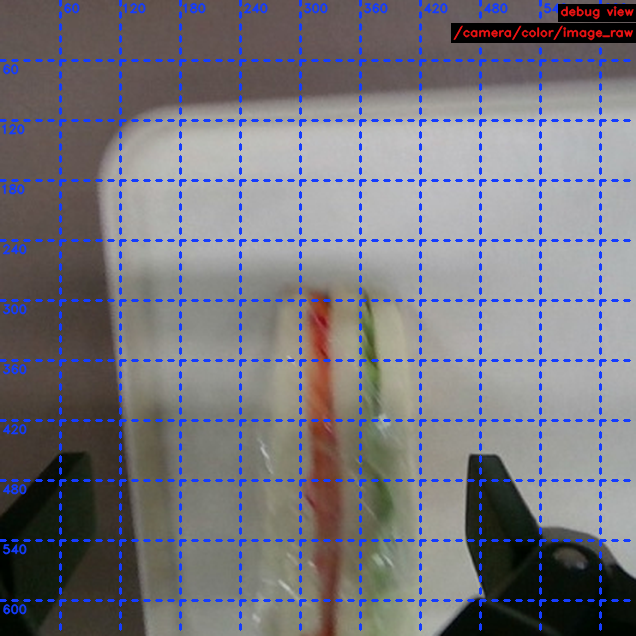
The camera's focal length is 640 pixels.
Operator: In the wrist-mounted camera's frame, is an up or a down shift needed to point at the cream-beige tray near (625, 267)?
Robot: up
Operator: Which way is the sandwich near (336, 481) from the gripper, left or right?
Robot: right
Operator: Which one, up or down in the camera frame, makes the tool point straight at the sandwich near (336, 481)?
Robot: down
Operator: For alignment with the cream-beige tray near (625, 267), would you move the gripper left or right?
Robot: right
